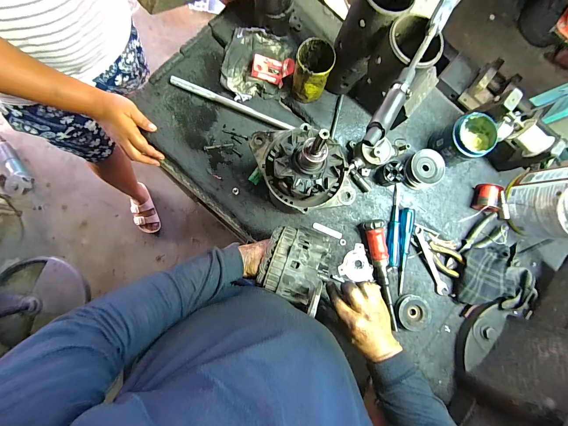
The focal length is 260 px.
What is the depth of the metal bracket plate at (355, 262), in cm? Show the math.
Opposite edges: (356, 243), (356, 282)
Actual span parallel to the image plane ≈ 8.9 cm
Span in the image = 282 - 243 = 39 px
Depth = focal length × actual span / span in the image = 260 × 8.9 / 39 = 59.3 cm
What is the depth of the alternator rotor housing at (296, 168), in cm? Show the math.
Opposite edges: (261, 174), (346, 159)
Actual span parallel to the image plane ≈ 13.3 cm
Span in the image = √((346 - 261)² + (174 - 159)²) = 86 px
Depth = focal length × actual span / span in the image = 260 × 13.3 / 86 = 40.2 cm
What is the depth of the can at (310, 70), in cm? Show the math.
Opposite edges: (323, 40), (297, 100)
Actual span parallel to the image plane ≈ 14.0 cm
Span in the image = √((323 - 297)² + (100 - 40)²) = 65 px
Depth = focal length × actual span / span in the image = 260 × 14.0 / 65 = 56.0 cm
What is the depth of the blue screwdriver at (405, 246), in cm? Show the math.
Opposite edges: (405, 207), (402, 294)
Actual span parallel to the image plane ≈ 19.5 cm
Span in the image = √((405 - 402)² + (294 - 207)²) = 87 px
Depth = focal length × actual span / span in the image = 260 × 19.5 / 87 = 58.3 cm
